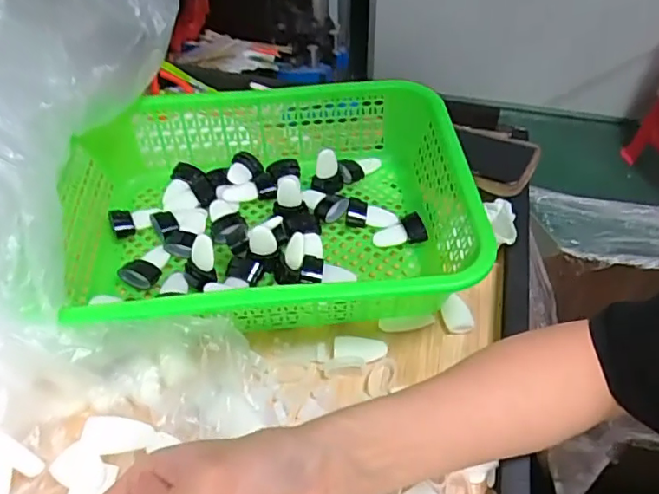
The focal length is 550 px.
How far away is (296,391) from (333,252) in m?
0.148

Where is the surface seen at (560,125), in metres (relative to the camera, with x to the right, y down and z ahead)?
(0.814, -0.429, 1.904)

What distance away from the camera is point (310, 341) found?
459 millimetres

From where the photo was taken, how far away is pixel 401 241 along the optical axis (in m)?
0.517

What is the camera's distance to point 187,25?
1.478m

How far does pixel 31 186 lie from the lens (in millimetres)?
352

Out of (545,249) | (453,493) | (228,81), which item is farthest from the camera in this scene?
(228,81)

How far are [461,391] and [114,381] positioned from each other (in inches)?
9.47

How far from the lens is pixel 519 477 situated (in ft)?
1.155

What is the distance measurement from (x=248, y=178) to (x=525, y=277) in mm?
294

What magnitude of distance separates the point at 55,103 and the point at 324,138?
0.872ft

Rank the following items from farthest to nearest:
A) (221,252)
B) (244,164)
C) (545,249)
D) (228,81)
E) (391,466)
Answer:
(228,81)
(545,249)
(244,164)
(221,252)
(391,466)

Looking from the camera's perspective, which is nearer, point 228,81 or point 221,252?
point 221,252

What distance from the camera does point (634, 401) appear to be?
13.56 inches

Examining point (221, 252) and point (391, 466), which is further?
point (221, 252)

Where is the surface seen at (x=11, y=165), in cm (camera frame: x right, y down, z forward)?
(-18.9, -4.9, 33.9)

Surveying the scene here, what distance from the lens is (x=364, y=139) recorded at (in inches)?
23.78

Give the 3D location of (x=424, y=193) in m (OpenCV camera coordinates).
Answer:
(0.095, -0.053, 0.546)

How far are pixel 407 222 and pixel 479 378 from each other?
22.4cm

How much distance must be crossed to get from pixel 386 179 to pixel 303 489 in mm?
383

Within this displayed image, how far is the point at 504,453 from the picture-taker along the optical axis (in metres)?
0.333

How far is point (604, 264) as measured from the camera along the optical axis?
2.024 ft

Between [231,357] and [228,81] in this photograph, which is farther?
[228,81]
